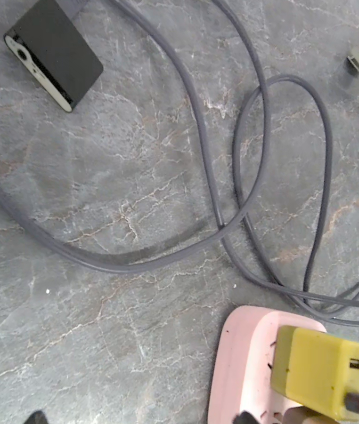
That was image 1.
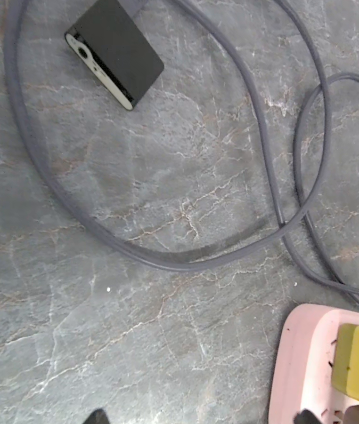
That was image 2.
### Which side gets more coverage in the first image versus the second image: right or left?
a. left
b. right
b

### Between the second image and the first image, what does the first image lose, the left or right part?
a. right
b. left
b

